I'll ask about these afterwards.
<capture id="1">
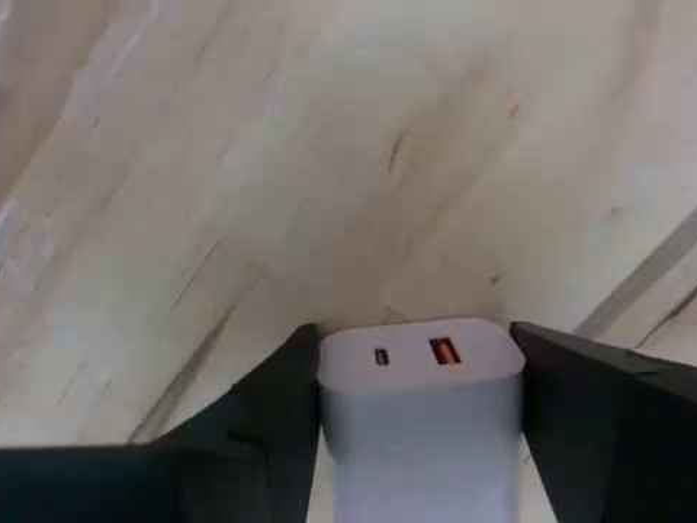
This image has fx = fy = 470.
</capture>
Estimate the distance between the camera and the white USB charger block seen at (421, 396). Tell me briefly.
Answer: I'd say 8.3 cm.
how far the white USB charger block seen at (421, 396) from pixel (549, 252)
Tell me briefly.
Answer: That's roughly 4.9 cm.
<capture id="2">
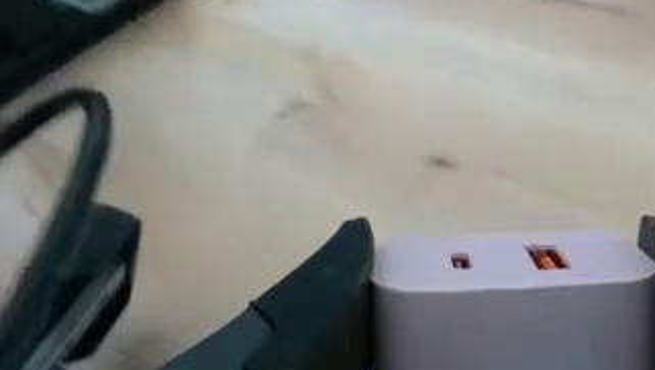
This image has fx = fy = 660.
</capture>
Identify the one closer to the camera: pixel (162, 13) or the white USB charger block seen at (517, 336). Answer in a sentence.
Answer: The white USB charger block seen at (517, 336) is in front.
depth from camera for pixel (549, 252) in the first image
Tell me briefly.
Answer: It's 10.7 cm away.
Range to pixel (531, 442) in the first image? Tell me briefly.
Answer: Close to 8.1 cm.
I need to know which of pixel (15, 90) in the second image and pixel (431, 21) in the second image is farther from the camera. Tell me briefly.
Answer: Pixel (15, 90) in the second image lies farther out.
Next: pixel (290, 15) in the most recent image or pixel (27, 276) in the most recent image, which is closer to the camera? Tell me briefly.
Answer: Pixel (27, 276) in the most recent image is closest.
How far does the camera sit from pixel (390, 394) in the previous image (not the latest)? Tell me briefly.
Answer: Somewhere near 8.3 cm.
